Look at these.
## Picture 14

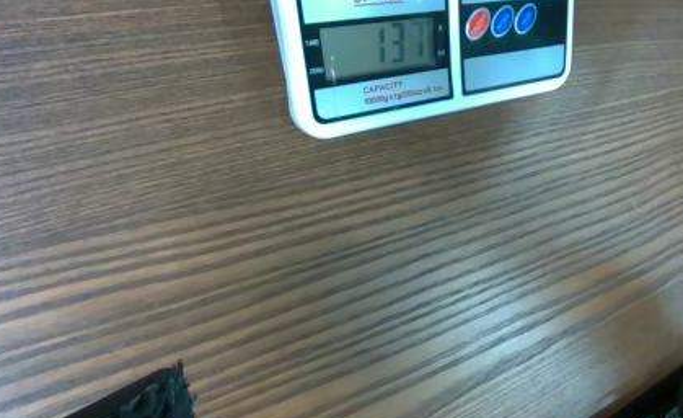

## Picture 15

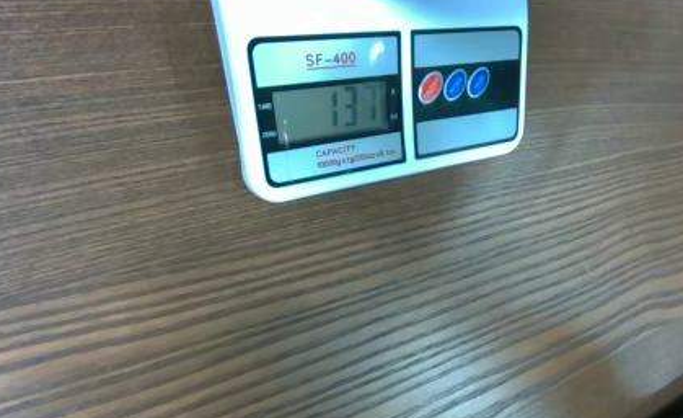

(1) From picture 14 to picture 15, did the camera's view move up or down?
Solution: up
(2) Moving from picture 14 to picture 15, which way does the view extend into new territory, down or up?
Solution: up
